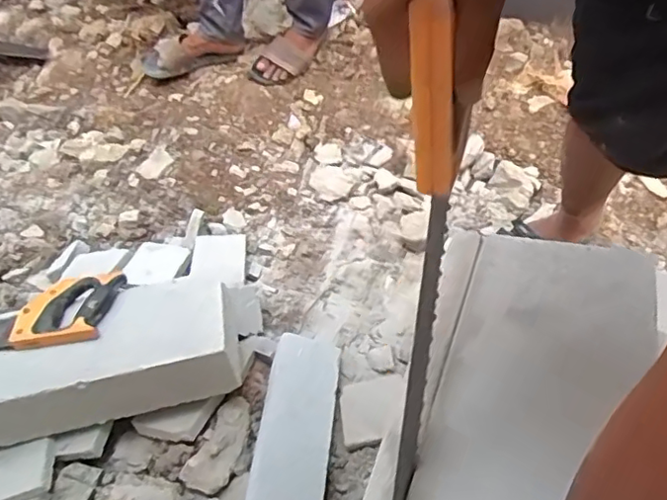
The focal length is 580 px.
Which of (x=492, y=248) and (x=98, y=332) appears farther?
(x=98, y=332)

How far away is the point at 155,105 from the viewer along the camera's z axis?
1.598 meters

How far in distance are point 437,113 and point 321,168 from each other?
104.0 centimetres

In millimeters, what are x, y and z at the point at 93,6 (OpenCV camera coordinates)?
(-740, -759, 1924)

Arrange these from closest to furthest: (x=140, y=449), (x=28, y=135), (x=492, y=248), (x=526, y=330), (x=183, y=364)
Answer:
1. (x=526, y=330)
2. (x=492, y=248)
3. (x=183, y=364)
4. (x=140, y=449)
5. (x=28, y=135)

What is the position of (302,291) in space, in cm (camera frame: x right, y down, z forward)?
(-5.5, 8.3, 114.1)

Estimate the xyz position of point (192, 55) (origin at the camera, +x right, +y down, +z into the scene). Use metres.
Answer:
(-0.367, -0.513, 1.606)

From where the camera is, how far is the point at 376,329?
102.7 cm

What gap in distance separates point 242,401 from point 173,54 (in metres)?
1.056

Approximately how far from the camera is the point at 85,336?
86.0 centimetres

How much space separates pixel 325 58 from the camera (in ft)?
5.272

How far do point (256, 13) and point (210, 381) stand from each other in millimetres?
1299

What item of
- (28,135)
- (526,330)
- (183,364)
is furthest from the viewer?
(28,135)

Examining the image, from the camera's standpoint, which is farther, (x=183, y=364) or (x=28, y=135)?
(x=28, y=135)

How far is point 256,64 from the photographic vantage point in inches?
62.50

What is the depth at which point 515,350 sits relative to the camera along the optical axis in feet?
1.593

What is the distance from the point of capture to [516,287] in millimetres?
526

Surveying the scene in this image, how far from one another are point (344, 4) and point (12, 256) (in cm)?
109.2

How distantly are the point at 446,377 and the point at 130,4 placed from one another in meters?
1.830

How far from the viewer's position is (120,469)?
915 mm

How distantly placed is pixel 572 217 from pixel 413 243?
0.310 m

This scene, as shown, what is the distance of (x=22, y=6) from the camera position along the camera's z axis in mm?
1917
